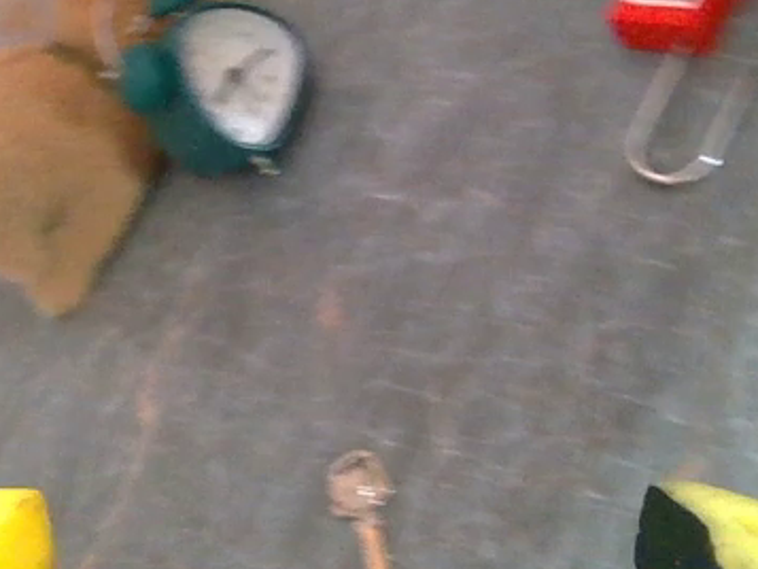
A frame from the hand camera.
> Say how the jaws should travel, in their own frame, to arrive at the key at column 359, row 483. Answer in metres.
0.010m to the right / 0.155m down / 0.172m forward.
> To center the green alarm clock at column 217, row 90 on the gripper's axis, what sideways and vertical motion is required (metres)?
0.061m to the left / 0.055m down.
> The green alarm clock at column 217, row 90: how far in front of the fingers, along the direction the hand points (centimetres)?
Around 34.5cm.
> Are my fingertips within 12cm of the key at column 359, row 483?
Nope.
